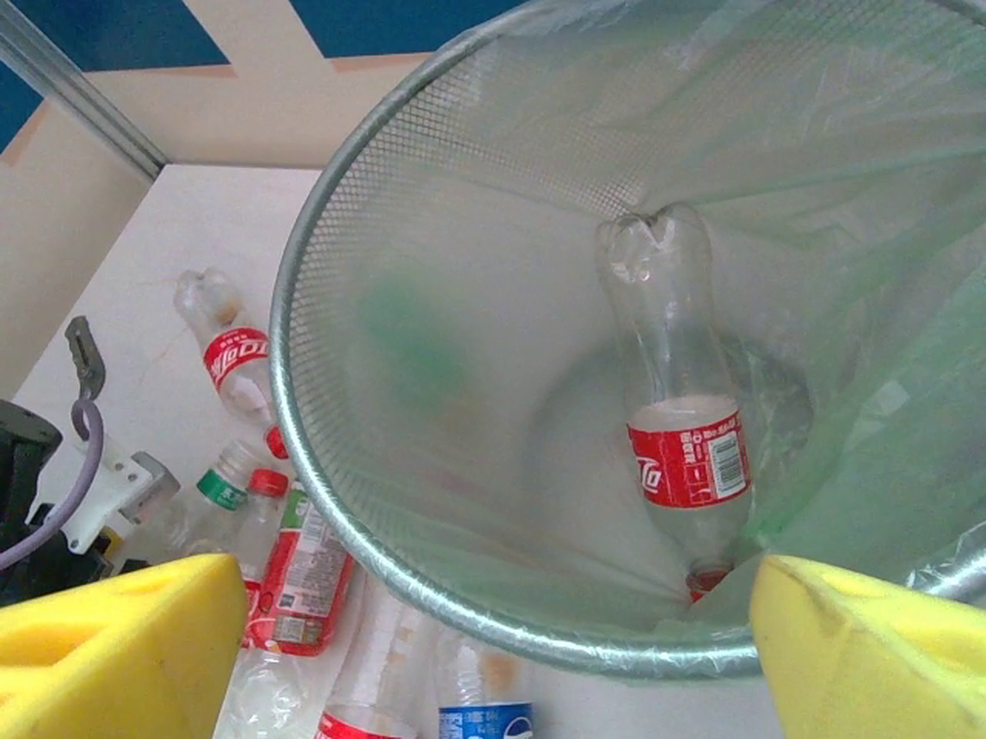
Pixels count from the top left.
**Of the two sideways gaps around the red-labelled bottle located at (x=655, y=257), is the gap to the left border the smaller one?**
no

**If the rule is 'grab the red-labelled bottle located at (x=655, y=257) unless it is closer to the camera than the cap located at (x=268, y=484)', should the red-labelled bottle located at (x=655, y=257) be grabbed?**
no

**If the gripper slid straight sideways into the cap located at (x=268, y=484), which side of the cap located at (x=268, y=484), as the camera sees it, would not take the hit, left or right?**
left

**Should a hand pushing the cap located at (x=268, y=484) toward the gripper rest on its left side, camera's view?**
yes

